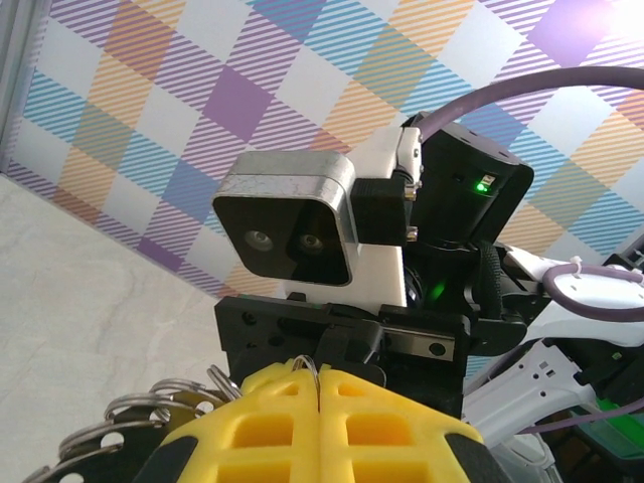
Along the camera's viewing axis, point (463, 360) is 146 mm out.
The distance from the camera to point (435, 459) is 57 mm.
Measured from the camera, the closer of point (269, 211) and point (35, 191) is point (269, 211).
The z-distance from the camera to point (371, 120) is 626 mm.
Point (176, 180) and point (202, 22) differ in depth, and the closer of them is point (202, 22).
